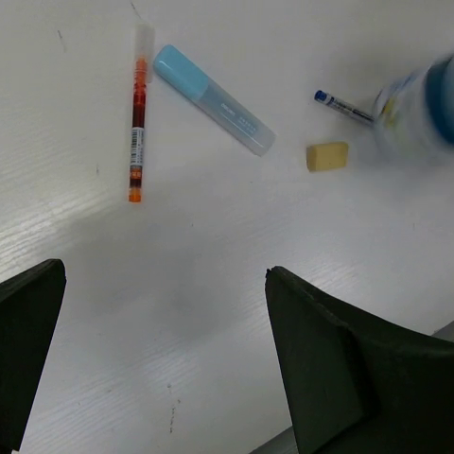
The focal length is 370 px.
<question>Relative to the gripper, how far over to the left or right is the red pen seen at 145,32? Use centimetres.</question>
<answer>left by 2.2 centimeters</answer>
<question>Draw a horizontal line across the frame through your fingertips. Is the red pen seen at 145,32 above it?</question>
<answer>yep</answer>
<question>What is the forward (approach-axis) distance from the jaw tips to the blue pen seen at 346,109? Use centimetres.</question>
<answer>~22.0 centimeters</answer>
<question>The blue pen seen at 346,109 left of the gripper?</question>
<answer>nope</answer>
